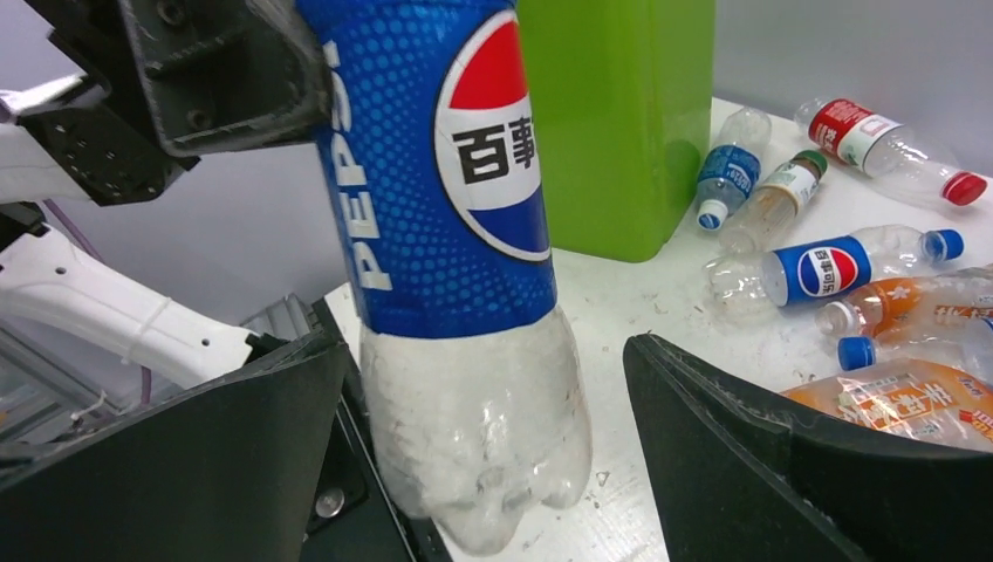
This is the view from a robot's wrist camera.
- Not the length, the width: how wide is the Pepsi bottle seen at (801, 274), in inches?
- 2.1 inches
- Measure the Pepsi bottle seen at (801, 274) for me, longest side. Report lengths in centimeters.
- 23.3 centimeters
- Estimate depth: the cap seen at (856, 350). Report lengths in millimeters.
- 419 millimeters
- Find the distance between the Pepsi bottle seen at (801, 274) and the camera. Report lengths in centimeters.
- 47.9 centimeters
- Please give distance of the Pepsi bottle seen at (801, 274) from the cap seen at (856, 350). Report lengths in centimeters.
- 8.9 centimeters
